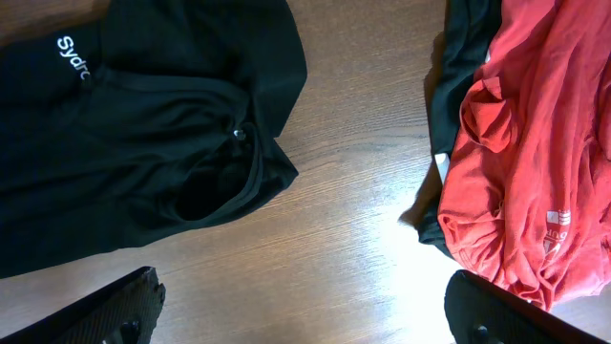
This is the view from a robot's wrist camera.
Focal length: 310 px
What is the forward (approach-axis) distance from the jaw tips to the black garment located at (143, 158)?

Looks like 7.8 inches.

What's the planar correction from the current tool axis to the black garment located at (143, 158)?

It's 6.0 inches left and 1.5 inches down in the gripper's frame.

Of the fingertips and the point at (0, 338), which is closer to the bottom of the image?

The point at (0, 338) is nearer the bottom of the image than the fingertips.

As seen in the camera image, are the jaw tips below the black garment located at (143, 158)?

Yes.

